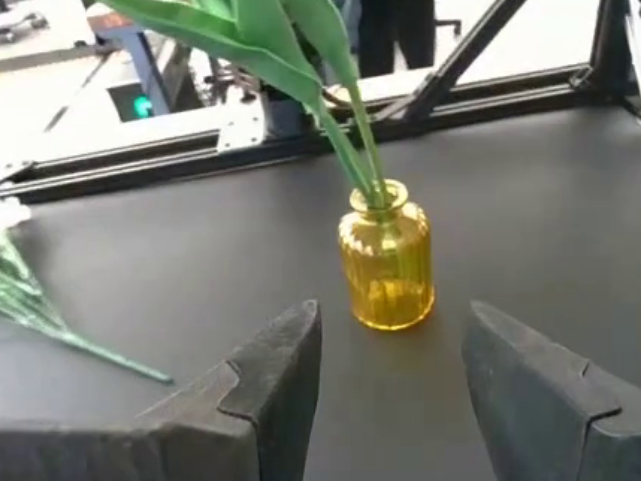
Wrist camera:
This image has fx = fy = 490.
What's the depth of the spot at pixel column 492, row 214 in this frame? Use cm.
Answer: 41.3
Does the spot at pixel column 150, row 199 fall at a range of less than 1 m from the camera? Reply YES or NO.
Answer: YES
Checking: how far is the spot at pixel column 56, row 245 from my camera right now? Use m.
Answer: 0.500
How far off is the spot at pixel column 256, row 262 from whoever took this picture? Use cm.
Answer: 42.5
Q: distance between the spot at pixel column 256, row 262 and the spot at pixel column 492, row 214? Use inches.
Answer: 8.2
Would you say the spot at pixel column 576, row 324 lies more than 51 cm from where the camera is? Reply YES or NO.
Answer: NO
